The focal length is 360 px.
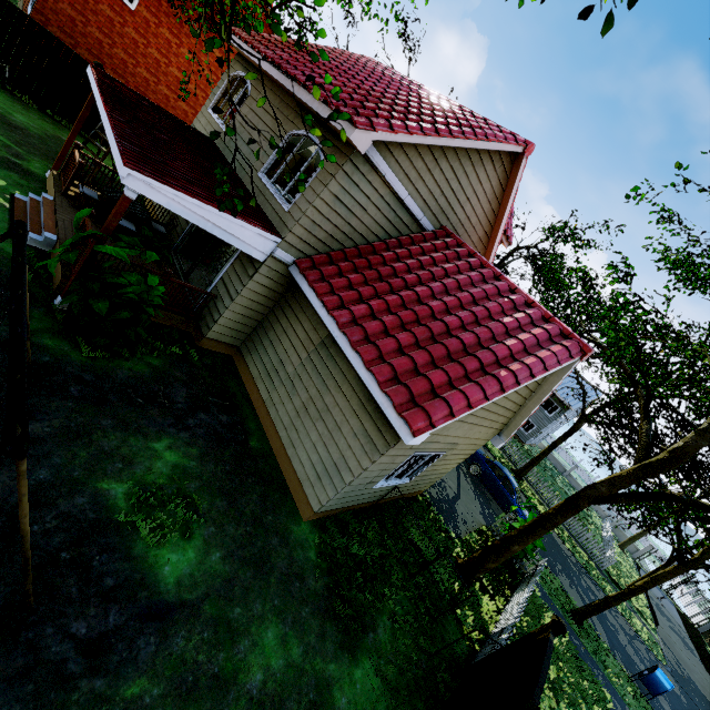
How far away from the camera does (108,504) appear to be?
5047 mm

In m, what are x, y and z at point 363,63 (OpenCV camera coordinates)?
(0.28, -9.72, 11.85)

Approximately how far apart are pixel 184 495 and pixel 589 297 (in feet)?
34.9

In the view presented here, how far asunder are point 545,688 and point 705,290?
11854 millimetres

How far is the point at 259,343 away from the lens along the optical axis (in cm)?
955

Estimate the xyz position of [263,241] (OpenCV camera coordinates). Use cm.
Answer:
(-207, -257, 802)

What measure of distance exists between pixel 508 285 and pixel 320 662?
28.3 feet

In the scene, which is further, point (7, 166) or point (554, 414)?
point (554, 414)

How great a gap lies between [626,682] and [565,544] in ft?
31.2

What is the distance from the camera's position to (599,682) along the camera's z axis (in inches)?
475

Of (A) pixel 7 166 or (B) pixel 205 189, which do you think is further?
(A) pixel 7 166

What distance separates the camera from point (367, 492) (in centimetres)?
830

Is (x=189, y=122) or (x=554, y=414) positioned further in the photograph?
(x=554, y=414)

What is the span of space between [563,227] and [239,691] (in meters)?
23.7

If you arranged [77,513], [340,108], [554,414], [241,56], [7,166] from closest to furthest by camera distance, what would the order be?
[77,513] → [340,108] → [7,166] → [241,56] → [554,414]

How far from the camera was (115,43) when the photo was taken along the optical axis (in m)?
15.8

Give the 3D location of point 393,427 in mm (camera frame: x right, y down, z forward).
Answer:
(733, 1391, 6797)

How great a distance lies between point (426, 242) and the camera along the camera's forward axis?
9.99 m

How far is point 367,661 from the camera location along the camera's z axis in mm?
6133

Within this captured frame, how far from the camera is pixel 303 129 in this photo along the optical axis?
8680 mm

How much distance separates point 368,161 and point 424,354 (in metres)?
4.46

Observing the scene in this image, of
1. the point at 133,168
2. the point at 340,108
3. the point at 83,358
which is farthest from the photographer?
the point at 340,108

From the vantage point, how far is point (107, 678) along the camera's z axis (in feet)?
12.3
